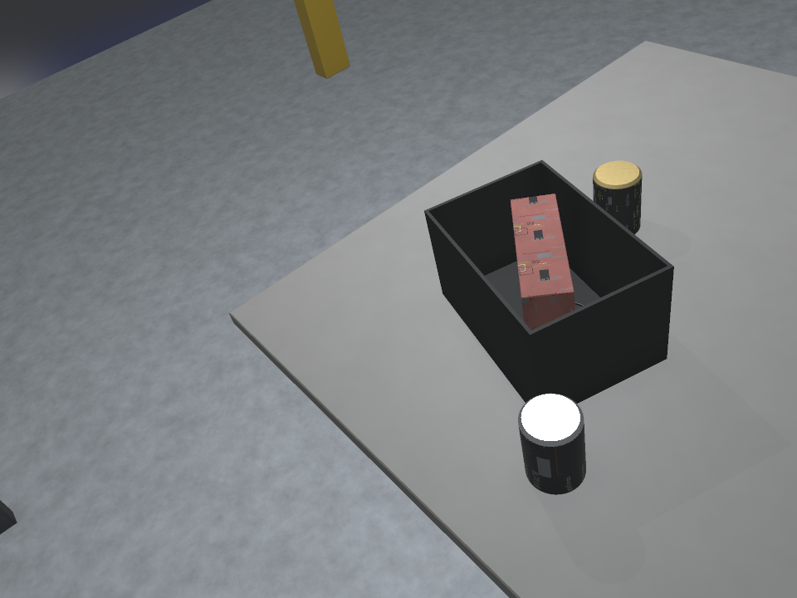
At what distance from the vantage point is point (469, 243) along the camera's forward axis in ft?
3.64

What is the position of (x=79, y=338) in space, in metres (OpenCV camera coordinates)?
(-1.170, 0.145, 2.602)

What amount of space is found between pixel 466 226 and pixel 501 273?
119mm

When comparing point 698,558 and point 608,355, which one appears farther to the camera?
point 608,355

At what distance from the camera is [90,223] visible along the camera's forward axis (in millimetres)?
3178

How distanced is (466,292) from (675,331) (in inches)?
11.76

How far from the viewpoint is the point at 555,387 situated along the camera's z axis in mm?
908

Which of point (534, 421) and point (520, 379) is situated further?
point (520, 379)

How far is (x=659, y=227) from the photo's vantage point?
1.16 meters

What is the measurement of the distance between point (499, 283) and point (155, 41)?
4.33 metres

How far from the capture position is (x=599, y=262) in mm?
1028

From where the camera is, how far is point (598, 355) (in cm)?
90.3

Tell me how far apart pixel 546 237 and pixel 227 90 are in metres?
3.34

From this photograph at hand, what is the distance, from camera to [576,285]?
1.10 metres

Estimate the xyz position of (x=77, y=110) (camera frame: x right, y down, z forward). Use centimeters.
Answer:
(-187.2, -110.2, 414.1)

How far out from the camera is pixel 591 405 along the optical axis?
0.94 m

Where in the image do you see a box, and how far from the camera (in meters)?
(541,260), 0.922 meters
